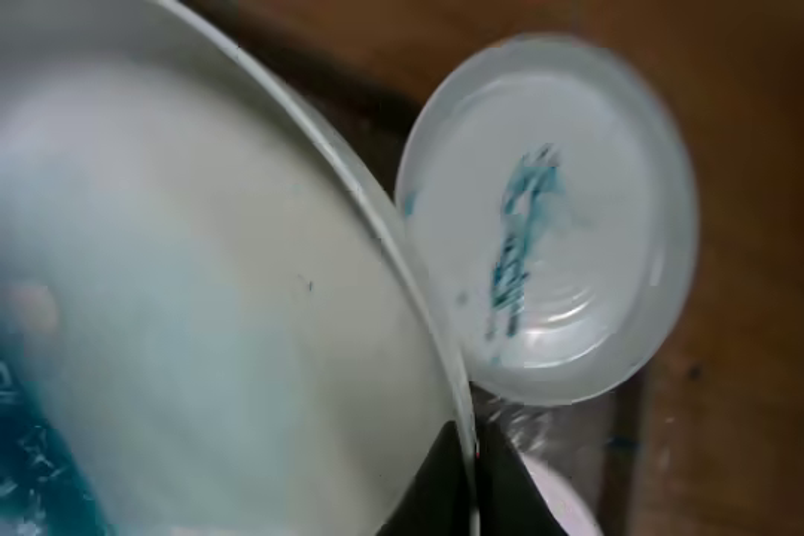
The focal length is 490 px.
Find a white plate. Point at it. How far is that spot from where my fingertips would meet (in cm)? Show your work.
Where the fingertips would meet: at (471, 443), depth ≈ 9.5 cm
White plate: at (547, 188), depth ≈ 26.5 cm
Forward = object depth − fingertip depth = 26.5 − 9.5 = 17.0 cm
Right of the fingertips ≈ 4.1 cm
Down from the fingertips ≈ -7.7 cm
Total distance = √(forward² + right² + down²) = √(17.0² + 4.1² + (-7.7)²) = 19.1 cm
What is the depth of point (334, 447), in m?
0.116
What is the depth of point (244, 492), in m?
0.126
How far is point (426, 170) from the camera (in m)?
0.241
